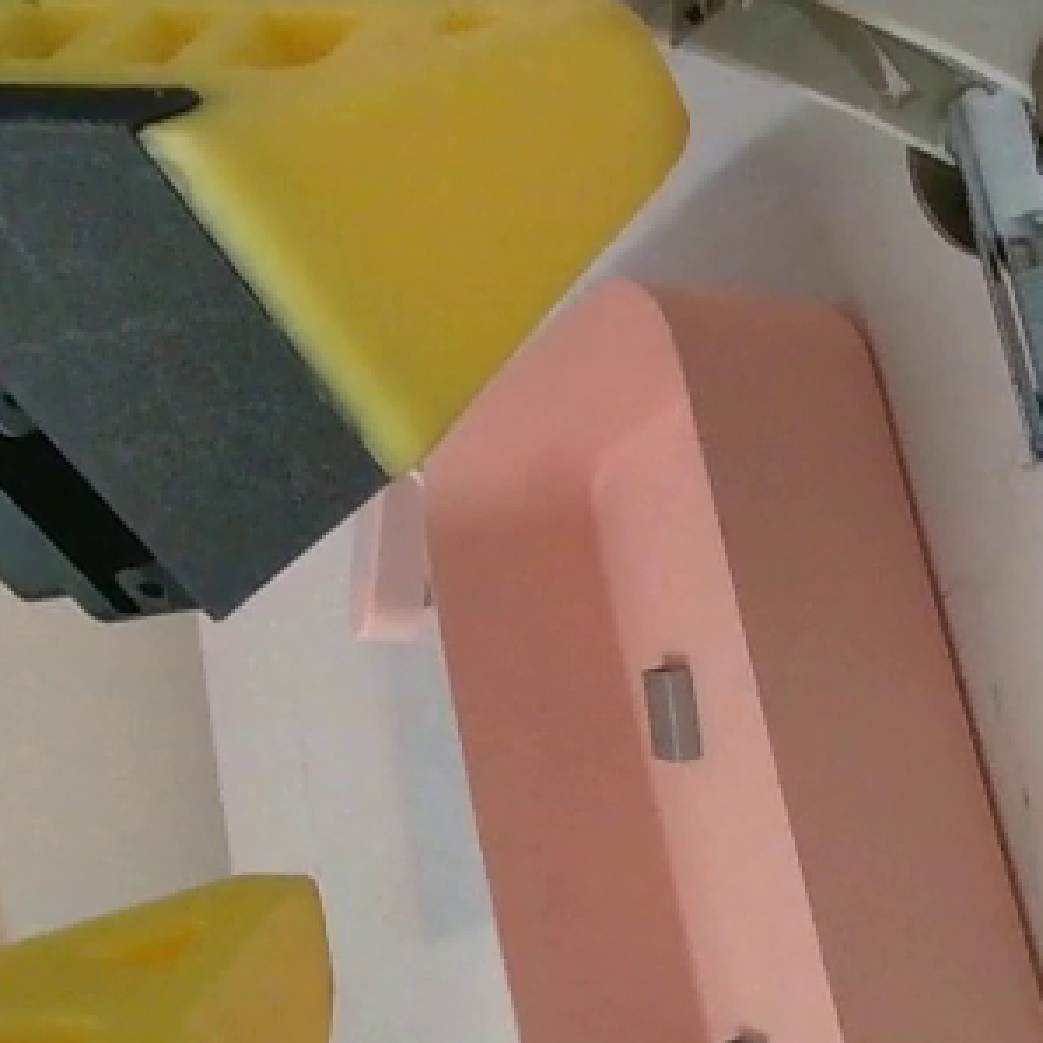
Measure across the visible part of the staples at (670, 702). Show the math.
Actual size ≈ 2.2 cm
Edges: (664, 663), (679, 760)
Apparent size = √((679 − 664)² + (760 − 663)²) = 98 px
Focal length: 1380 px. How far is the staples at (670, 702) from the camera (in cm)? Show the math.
Distance from the camera = focal length × actual size ÷ apparent size = 1380 × 2.2 ÷ 98 = 31.0 cm
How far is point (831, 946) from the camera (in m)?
0.199
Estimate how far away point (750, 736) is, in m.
0.286
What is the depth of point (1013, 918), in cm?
21.9
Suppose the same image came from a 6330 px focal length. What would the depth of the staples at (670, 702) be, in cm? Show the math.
Distance from the camera = focal length × actual size ÷ apparent size = 6330 × 2.2 ÷ 98 = 142.1 cm
